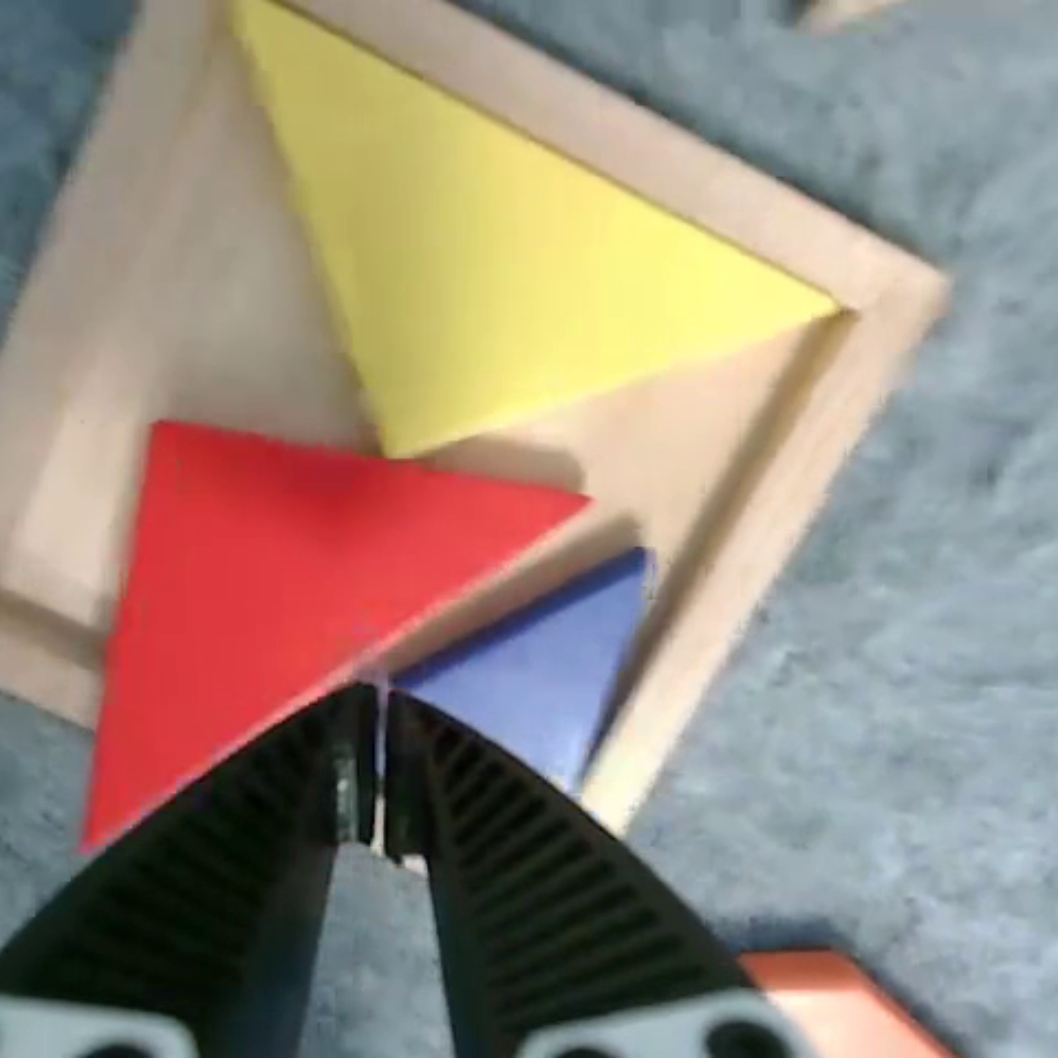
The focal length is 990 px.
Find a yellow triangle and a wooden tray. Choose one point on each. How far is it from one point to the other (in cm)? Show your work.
Yellow triangle: pixel (503, 285), depth ≈ 14.4 cm
Wooden tray: pixel (170, 298), depth ≈ 15.2 cm
Gap in the image plane ≈ 5.0 cm
Depth gap = 15.2 − 14.4 = 0.8 cm
Total distance = √(gap in the image plane² + depth gap²) = √(5.0² + 0.8²) = 5.1 cm
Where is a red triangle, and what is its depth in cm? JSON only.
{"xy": [287, 560], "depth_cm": 14.9}
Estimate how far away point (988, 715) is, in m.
0.170
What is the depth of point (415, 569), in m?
0.150
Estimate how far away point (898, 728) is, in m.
0.171
